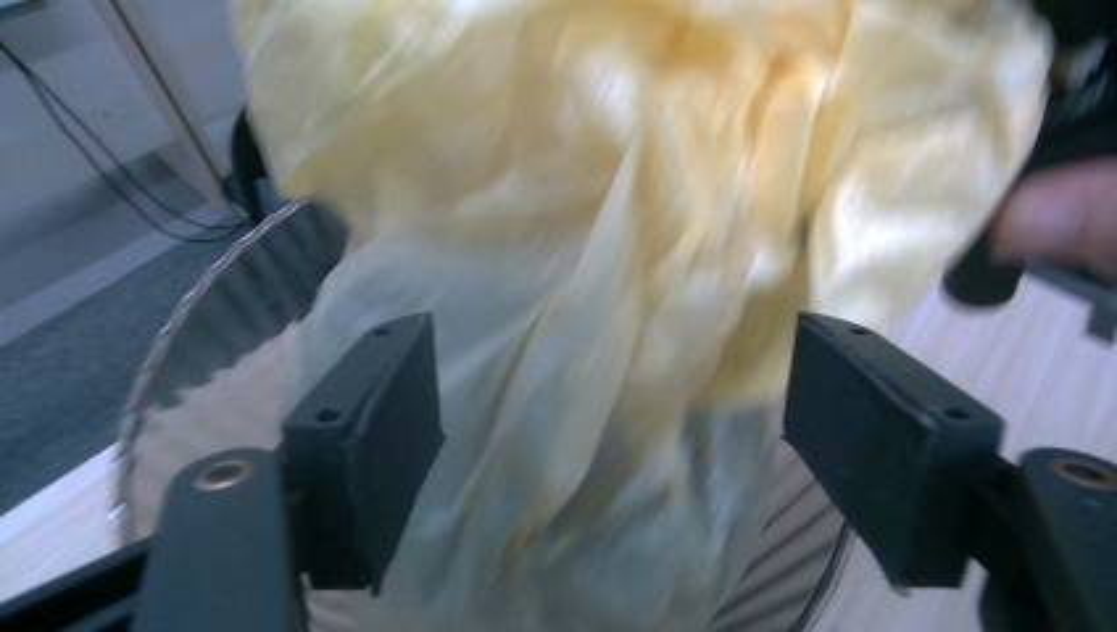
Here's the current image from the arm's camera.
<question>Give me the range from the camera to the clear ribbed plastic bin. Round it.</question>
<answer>0.19 m</answer>
